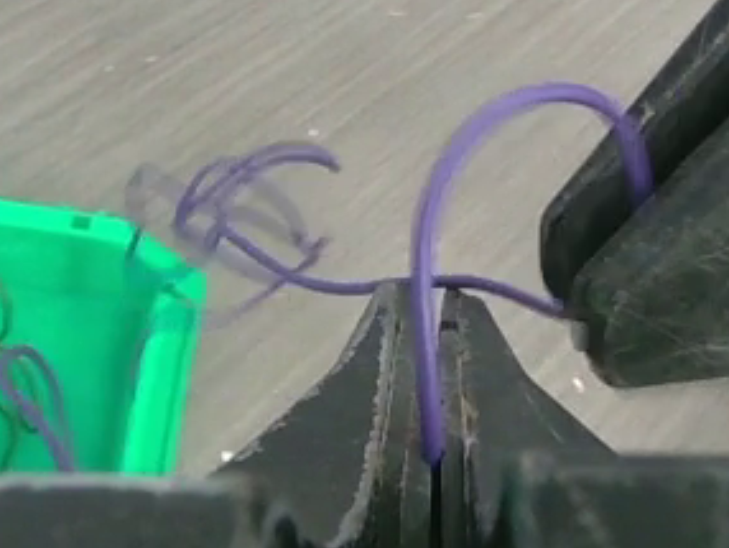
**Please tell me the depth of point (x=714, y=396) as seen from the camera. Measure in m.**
0.550 m.

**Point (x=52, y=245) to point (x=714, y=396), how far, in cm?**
35.7 cm.

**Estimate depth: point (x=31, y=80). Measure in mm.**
501 mm.

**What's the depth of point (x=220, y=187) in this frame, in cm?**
51.1 cm.

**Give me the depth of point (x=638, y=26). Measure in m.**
0.618 m.

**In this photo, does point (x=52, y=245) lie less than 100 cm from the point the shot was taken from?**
Yes.

